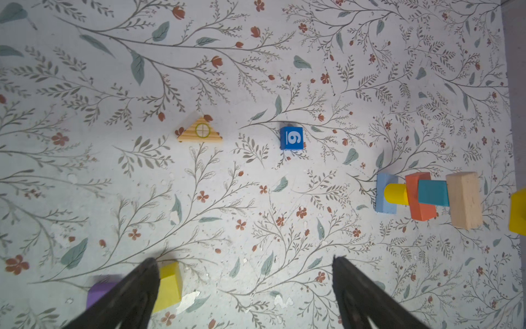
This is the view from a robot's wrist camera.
Query: For the next grasp on the tan triangle block at pixel [200, 131], shift left or shift right? Use a full sentence.
Result: Relative to the gripper, the tan triangle block at pixel [200, 131] is on the left.
Query: Give the depth of the tan triangle block at pixel [200, 131] relative to the camera. Use a full sentence.
Result: The photo places the tan triangle block at pixel [200, 131] at a depth of 0.230 m.
